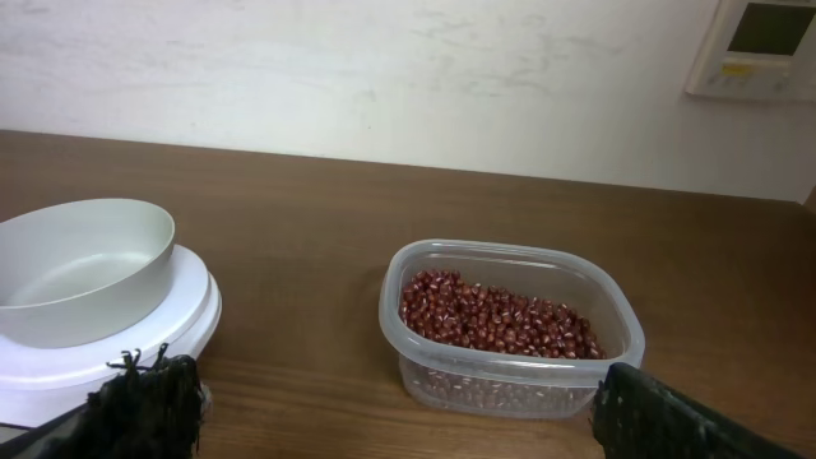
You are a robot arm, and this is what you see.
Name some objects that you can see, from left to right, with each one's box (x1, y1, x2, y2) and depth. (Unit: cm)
- white bowl: [0, 199, 175, 348], 30.5 cm
- white kitchen scale: [0, 246, 222, 427], 23.7 cm
- clear plastic container: [379, 240, 645, 418], 25.0 cm
- red bean: [398, 270, 606, 360], 28.7 cm
- white wall control panel: [686, 0, 816, 99], 50.3 cm

